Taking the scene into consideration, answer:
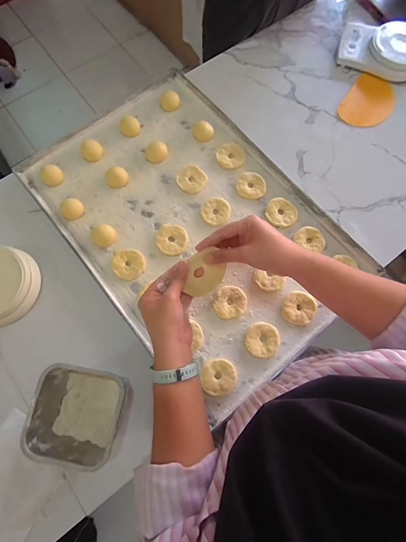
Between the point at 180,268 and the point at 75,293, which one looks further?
the point at 75,293

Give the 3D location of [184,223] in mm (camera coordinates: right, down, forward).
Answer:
(-36, -92, 545)

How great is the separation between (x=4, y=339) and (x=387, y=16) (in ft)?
3.61

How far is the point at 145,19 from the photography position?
1.68 meters

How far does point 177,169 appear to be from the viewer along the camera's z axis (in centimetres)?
58.0

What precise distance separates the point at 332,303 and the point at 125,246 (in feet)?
1.19

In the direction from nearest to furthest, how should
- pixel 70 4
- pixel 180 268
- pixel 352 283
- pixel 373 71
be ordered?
pixel 352 283 < pixel 180 268 < pixel 373 71 < pixel 70 4

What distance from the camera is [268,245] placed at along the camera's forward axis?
0.35 m

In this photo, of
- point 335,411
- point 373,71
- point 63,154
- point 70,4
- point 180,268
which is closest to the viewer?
point 335,411

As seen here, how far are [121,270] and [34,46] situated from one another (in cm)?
203.1

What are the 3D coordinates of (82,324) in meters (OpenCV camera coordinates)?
(-0.216, 0.096, 0.503)

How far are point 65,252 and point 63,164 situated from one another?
192 mm

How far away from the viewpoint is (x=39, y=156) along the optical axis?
1.868 feet

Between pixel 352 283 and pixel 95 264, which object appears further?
pixel 95 264

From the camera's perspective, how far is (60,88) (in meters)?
1.57

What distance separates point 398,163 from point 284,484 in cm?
63.8

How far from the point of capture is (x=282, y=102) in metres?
0.63

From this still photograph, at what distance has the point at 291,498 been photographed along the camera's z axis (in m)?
0.19

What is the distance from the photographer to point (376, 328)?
1.137 ft

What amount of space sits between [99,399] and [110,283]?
0.20m

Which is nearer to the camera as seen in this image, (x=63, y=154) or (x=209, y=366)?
(x=209, y=366)

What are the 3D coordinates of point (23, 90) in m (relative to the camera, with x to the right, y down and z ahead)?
(-1.016, -1.022, 1.593)

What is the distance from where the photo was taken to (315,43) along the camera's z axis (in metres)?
0.68
